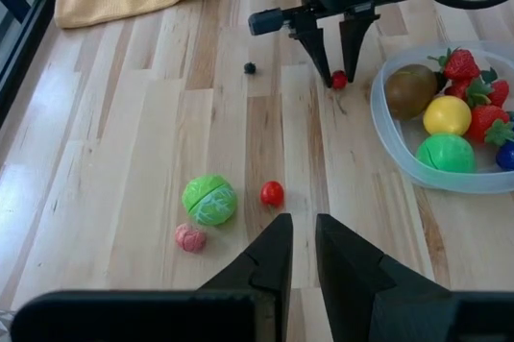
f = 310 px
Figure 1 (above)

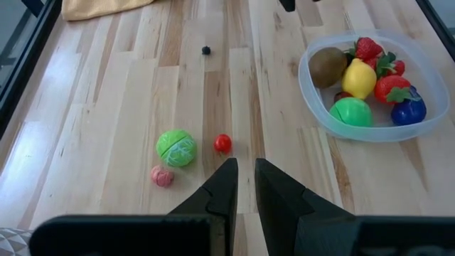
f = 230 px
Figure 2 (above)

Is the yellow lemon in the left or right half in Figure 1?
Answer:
Right.
